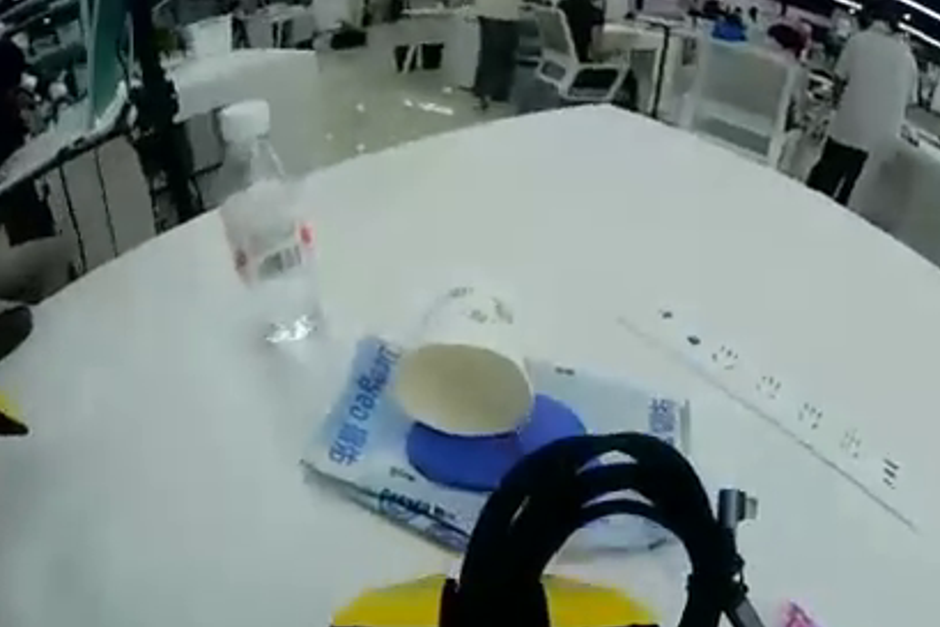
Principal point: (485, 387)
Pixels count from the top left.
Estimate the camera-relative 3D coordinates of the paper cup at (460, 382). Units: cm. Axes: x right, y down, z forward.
(-1.6, 0.4, 26.1)
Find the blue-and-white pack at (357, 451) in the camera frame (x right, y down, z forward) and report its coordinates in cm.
(-7.9, 4.5, 27.7)
